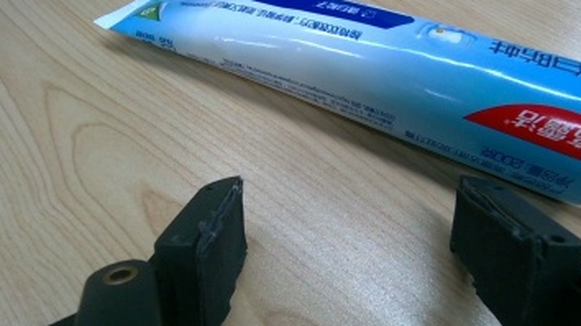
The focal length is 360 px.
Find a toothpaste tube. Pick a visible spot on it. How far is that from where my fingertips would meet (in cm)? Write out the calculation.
Where the fingertips would meet: at (345, 202), depth ≈ 11.2 cm
Toothpaste tube: at (398, 59), depth ≈ 10.4 cm
Ahead = object depth − fingertip depth = 10.4 − 11.2 = -0.8 cm
Right of the fingertips ≈ 1.5 cm
Down from the fingertips ≈ -4.2 cm
Distance = √(ahead² + right² + down²) = √((-0.8)² + 1.5² + (-4.2)²) = 4.5 cm
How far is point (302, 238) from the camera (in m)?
0.109
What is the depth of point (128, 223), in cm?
11.2
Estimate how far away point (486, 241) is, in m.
0.076
